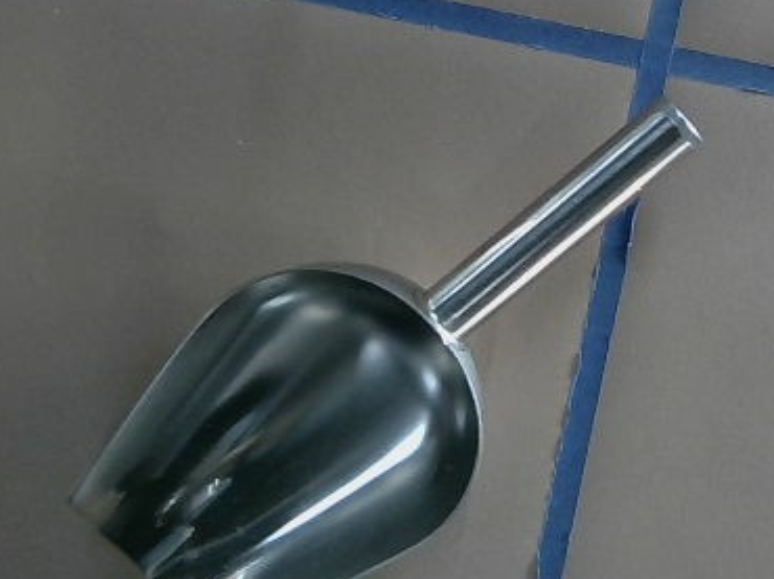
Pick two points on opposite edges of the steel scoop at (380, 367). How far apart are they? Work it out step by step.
True span ≈ 23.0 cm
Edge pixels: (151, 577), (671, 104)
Span in the image = √((671 - 151)² + (577 - 104)²) = 703 px
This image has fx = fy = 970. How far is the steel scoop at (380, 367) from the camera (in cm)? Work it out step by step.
Depth = focal length × true span / span in the image = 970 × 23.0 / 703 = 31.7 cm
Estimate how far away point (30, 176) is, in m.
0.33
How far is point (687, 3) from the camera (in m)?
0.33
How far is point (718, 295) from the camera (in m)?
0.34
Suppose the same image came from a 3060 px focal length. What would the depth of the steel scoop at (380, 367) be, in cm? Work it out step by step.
Depth = focal length × true span / span in the image = 3060 × 23.0 / 703 = 100.1 cm
